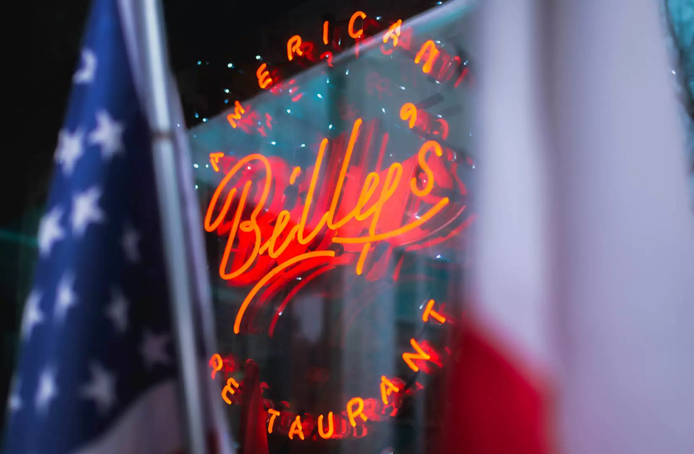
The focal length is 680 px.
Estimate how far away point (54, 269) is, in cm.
81.1
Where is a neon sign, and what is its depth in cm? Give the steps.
Position in the image: (323, 216)
Endpoints: (208, 230), (450, 181)
Span in pixels = √((450 - 208)² + (230 - 181)²) = 247 px
True span ≈ 50.0 cm
Distance from the camera = focal length · true span / span in pixels = 680 · 50.0 / 247 = 137.7 cm
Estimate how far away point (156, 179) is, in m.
0.844
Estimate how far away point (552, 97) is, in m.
0.730
